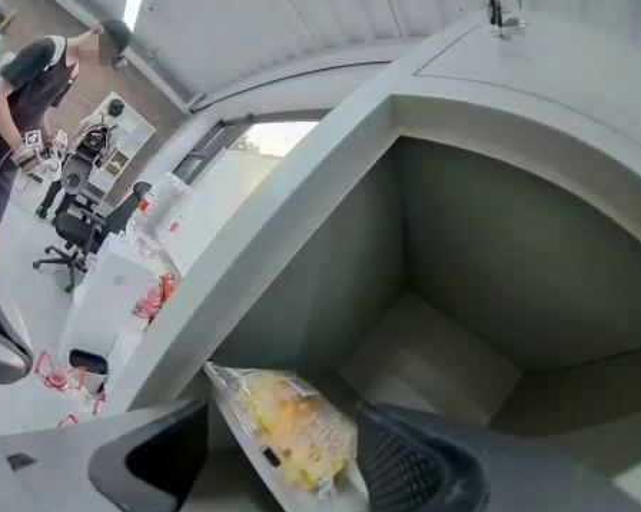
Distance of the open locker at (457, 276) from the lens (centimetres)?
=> The open locker at (457, 276) sits about 25.1cm away.
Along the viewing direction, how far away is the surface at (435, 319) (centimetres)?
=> Looks like 40.3cm.
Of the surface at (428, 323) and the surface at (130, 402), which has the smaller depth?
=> The surface at (130, 402) is closer.
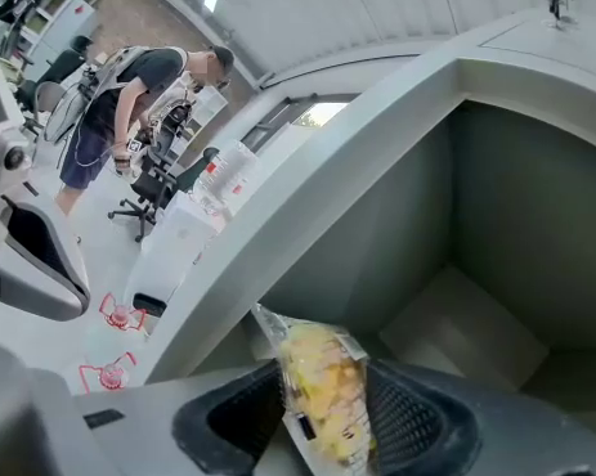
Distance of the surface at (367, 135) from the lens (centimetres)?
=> The surface at (367, 135) sits about 8.2cm away.
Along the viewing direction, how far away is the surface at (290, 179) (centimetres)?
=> Looks like 9.1cm.
